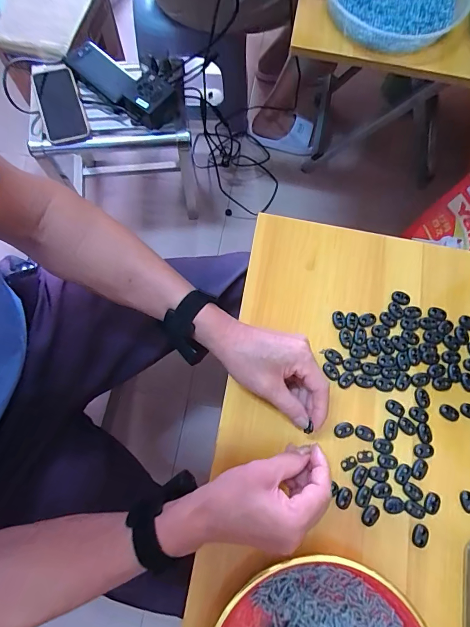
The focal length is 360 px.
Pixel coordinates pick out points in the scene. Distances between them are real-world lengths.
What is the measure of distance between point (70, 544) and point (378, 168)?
1.149m

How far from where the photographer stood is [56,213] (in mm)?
335

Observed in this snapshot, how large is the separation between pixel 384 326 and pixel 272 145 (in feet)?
2.402

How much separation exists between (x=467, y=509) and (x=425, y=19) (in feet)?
2.047

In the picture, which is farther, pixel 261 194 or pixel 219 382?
pixel 261 194

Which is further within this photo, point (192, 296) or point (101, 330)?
point (101, 330)

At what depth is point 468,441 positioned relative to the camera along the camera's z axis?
39.6 cm

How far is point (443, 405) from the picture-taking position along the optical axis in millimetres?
403

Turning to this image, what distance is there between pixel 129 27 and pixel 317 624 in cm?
129.5

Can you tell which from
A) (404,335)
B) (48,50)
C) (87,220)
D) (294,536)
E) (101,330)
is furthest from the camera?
(48,50)

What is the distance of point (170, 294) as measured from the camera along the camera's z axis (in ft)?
1.199

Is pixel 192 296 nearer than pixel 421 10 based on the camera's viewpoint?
Yes

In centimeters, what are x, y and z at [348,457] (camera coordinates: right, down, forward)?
(12.4, 15.7, 39.1)

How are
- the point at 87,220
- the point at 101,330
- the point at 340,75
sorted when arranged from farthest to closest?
the point at 340,75 → the point at 101,330 → the point at 87,220

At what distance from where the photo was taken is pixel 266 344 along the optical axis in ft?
1.162

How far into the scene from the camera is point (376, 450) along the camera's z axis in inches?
15.42

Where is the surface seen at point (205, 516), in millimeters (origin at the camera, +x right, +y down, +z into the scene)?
(-25, 176, 308)

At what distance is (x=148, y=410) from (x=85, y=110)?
62.2 cm

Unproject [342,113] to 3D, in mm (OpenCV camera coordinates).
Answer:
(294, -547, 977)

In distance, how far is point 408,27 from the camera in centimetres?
49.5

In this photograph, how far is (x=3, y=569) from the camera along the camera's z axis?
0.295 metres

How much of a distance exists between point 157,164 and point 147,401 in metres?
0.574

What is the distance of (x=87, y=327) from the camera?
1.582 feet
